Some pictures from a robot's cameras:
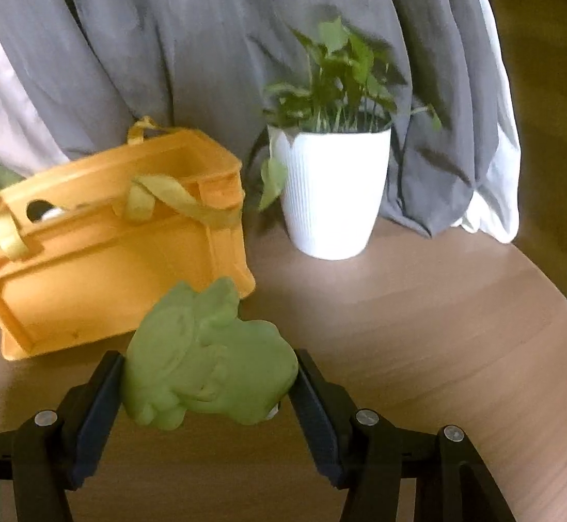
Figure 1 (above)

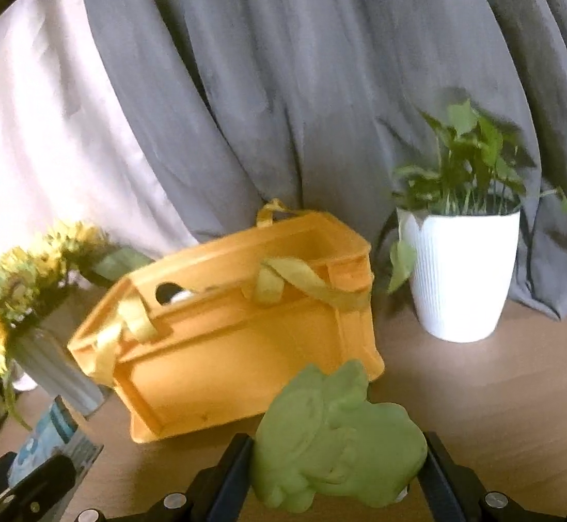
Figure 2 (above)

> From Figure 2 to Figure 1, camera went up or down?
down
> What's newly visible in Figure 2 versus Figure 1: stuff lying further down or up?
up
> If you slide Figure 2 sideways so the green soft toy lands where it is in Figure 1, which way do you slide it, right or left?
left
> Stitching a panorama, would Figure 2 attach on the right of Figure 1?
no
